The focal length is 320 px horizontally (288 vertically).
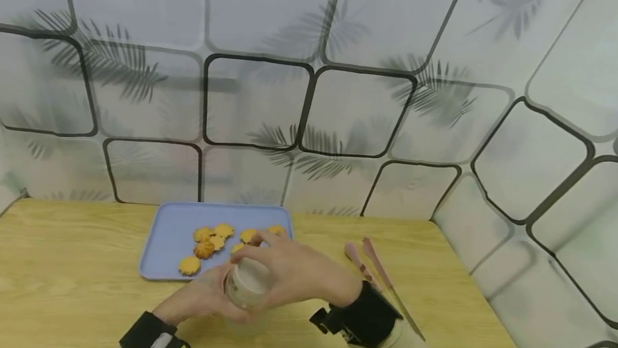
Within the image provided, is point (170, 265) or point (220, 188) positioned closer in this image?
point (170, 265)

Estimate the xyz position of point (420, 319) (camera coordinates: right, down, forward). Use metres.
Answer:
(0.199, 0.292, 0.607)

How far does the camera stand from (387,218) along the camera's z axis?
0.83 metres

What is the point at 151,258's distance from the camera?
57.1cm

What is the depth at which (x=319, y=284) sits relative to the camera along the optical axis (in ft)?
1.19

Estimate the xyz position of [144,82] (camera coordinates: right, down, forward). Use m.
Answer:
(-0.285, -0.177, 0.519)

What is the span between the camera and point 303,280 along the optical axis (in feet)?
1.22

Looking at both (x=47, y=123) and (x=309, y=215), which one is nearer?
(x=47, y=123)

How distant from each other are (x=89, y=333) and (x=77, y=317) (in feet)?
0.14

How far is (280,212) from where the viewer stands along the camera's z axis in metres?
0.74

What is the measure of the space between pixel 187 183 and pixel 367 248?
0.42 meters

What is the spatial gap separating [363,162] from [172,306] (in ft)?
1.60

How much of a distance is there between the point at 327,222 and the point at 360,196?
0.10 metres

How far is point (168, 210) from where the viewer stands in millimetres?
661

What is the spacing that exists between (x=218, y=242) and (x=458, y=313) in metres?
0.48

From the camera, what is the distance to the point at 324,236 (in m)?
0.72

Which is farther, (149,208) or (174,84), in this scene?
(149,208)

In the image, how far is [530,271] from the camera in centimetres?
61.0

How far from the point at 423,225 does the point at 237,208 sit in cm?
46.3

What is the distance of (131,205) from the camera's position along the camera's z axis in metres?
0.68

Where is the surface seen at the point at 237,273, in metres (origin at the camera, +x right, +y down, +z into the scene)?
(-0.100, 0.155, 0.437)

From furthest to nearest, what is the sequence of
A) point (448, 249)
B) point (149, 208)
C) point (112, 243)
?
point (448, 249) → point (149, 208) → point (112, 243)

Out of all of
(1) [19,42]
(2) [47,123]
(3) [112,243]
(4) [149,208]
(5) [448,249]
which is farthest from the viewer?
(5) [448,249]
